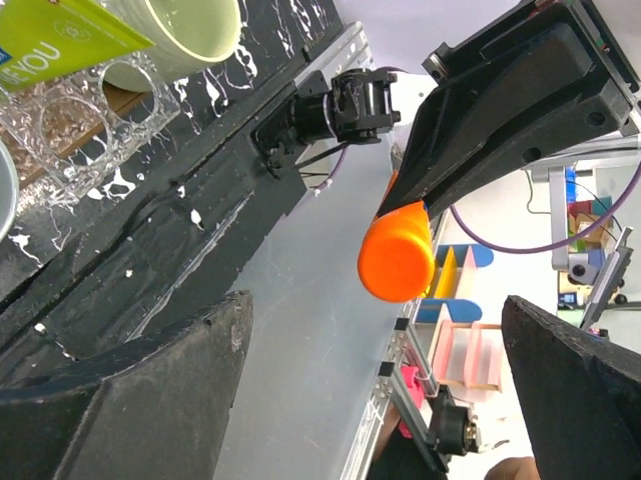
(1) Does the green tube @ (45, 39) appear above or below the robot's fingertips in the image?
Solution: In the image, the green tube @ (45, 39) is above the robot's fingertips.
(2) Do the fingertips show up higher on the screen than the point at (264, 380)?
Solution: Yes.
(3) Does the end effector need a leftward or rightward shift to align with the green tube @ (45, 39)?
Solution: Left!
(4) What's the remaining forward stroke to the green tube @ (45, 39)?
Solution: 0.113 metres from the fingertips.
